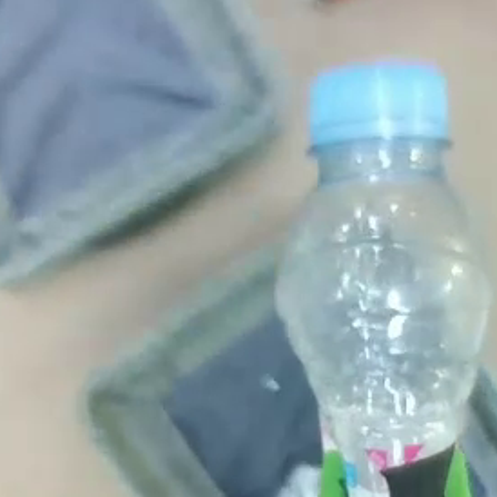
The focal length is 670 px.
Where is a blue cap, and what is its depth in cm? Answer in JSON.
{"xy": [365, 100], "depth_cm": 13.5}
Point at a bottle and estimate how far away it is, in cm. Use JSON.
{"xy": [385, 291], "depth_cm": 13.1}
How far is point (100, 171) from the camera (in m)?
0.421
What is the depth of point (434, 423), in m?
0.128
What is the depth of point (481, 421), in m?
0.479
